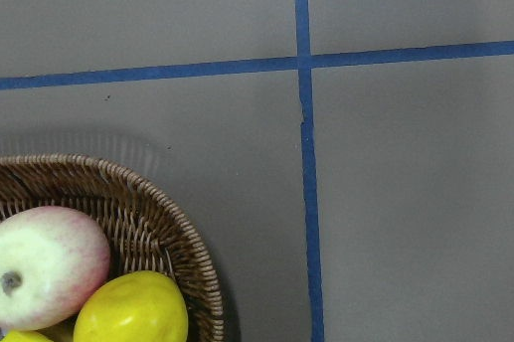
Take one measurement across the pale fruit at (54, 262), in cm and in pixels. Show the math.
Actual span ≈ 7.4 cm
Endpoints: (54, 206), (54, 323)
Span in the image = 323 - 206 = 117 px
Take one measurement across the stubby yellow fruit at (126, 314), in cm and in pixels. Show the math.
Actual span ≈ 6.3 cm
Endpoints: (79, 314), (186, 314)
Span in the image = 186 - 79 = 107 px
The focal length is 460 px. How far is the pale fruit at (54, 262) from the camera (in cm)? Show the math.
Depth = focal length × actual span / span in the image = 460 × 7.4 / 117 = 29.1 cm
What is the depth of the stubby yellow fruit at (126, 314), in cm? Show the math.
Depth = focal length × actual span / span in the image = 460 × 6.3 / 107 = 27.1 cm
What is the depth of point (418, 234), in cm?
34.0
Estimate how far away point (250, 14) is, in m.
0.357
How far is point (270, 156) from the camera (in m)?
0.351
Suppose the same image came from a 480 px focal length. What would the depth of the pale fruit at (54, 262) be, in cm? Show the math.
Depth = focal length × actual span / span in the image = 480 × 7.4 / 117 = 30.4 cm
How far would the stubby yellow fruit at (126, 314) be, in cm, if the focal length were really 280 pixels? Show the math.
Depth = focal length × actual span / span in the image = 280 × 6.3 / 107 = 16.5 cm
